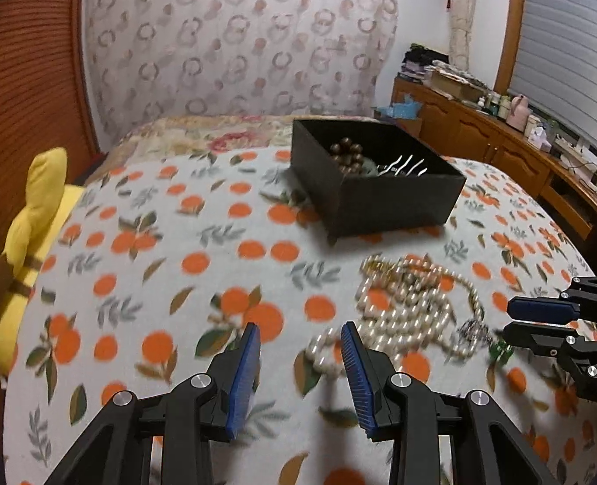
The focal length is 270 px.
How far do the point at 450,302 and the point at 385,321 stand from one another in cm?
6.2

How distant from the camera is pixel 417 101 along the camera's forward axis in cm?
172.8

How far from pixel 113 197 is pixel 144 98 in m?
1.912

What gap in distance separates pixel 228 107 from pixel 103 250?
1.970 meters

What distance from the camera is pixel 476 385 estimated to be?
0.411 ft

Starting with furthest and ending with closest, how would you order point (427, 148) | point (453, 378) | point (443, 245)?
point (427, 148) → point (443, 245) → point (453, 378)

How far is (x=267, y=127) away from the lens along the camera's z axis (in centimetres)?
118.3

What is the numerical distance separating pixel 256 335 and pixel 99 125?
232.0 centimetres

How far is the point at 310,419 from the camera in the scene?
0.373 ft

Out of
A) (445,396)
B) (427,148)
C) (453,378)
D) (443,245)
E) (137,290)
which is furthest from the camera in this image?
(427,148)

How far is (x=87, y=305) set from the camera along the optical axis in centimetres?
14.5

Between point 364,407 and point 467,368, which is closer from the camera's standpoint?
point 364,407

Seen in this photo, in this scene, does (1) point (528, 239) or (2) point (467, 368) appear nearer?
(2) point (467, 368)

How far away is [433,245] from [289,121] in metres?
1.215

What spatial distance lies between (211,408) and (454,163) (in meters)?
0.459

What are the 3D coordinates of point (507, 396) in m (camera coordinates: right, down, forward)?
(0.140, 0.100, 0.116)

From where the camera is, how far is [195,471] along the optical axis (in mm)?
40

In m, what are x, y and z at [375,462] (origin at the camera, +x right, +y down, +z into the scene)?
(0.039, 0.108, 0.096)

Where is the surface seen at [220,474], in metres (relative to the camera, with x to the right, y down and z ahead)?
(-0.038, 0.108, 0.087)

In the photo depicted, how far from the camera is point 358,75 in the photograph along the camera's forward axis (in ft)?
5.975

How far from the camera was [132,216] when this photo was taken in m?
0.218

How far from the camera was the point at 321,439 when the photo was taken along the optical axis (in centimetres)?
10.6

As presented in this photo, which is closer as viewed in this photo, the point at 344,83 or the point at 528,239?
the point at 528,239
